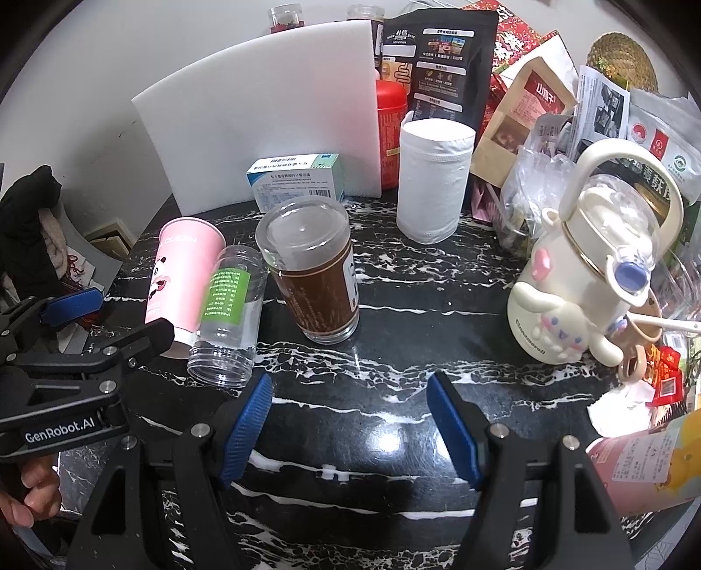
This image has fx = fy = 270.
<question>The spot at pixel <164, 215> — depth? Reply in plain English.</question>
<answer>The spot at pixel <164, 215> lies at roughly 430 mm from the camera.</answer>
<question>Along the viewing direction, how far away is the spot at pixel <281, 155>? Reply in plain English.</question>
<answer>The spot at pixel <281, 155> sits 325 mm from the camera.</answer>
<question>Length of the straight line joining the spot at pixel <164, 215> and the spot at pixel <427, 279>? Reply in plain English.</question>
<answer>The actual distance between the spot at pixel <164, 215> and the spot at pixel <427, 279> is close to 503 mm.</answer>
<question>Distance from camera to the spot at pixel <427, 279> minus distance to the spot at pixel <534, 354>: what is it? Reply in plain English.</question>
<answer>Subtracting the depth of the spot at pixel <534, 354> from that of the spot at pixel <427, 279> gives 78 mm.</answer>
<question>Say the depth of the spot at pixel <187, 374>. Reply in plain English.</question>
<answer>Measured from the camera, the spot at pixel <187, 374> is 239 mm away.</answer>
<question>What distance separates the spot at pixel <483, 370> from the camera? Reply in plain English.</question>
<answer>The spot at pixel <483, 370> is at a depth of 214 mm.</answer>
<question>dist the spot at pixel <187, 374> to the spot at pixel <483, 370>? Reply in plain English.</question>
<answer>The straight-line distance between the spot at pixel <187, 374> and the spot at pixel <483, 370> is 291 mm.</answer>
